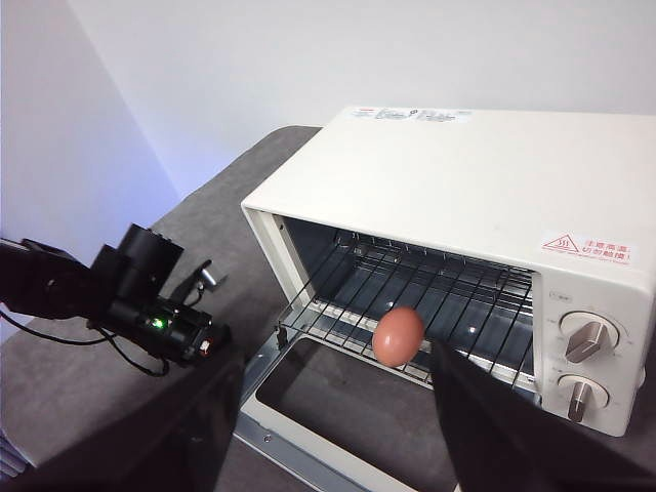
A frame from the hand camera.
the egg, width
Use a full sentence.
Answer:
The true width of the egg is 1.8in.
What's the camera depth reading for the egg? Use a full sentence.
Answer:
As far as I can tell, the egg is 17.3in from the camera.
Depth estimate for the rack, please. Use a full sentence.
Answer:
The rack is at a depth of 21.4in.
